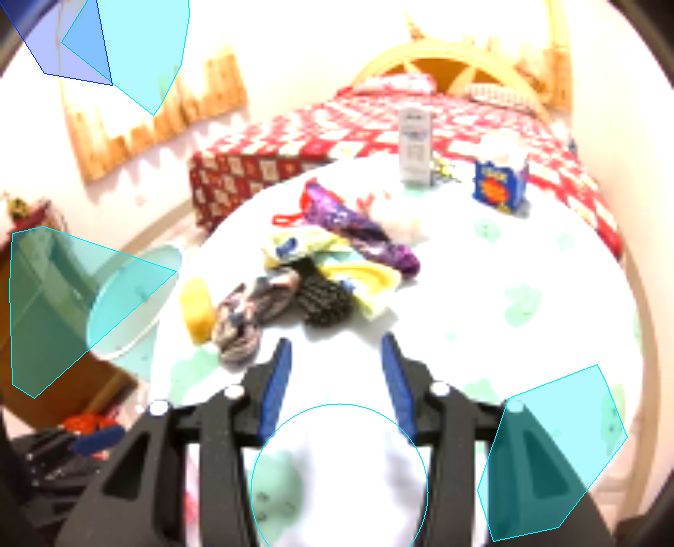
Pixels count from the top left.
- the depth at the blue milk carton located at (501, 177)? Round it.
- 29 cm.
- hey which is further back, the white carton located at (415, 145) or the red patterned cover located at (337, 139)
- The red patterned cover.
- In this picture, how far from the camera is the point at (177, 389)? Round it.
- 17 cm.
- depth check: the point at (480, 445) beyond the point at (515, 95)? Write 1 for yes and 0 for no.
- 0
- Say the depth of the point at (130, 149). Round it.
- 124 cm.
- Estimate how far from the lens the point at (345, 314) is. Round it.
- 22 cm.
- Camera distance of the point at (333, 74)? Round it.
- 220 cm.
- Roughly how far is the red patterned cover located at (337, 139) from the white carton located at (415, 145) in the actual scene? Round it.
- 38 cm.
